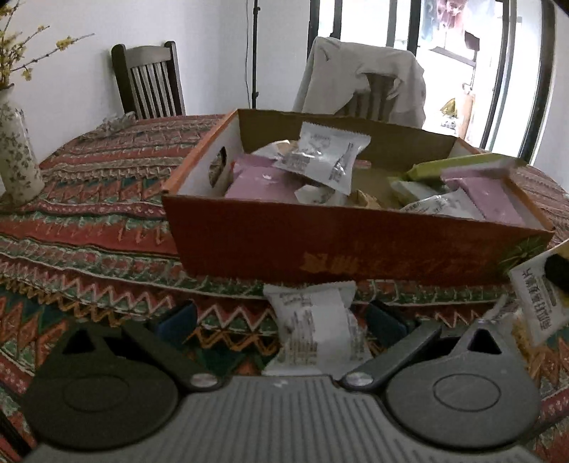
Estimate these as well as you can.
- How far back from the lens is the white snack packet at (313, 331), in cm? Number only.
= 13.5
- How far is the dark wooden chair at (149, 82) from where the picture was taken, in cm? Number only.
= 72.7
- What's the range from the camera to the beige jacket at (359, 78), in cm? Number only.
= 91.9
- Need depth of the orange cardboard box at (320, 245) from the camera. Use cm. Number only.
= 16.4
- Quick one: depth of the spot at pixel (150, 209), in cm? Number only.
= 25.7
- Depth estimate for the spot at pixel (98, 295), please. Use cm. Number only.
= 16.8
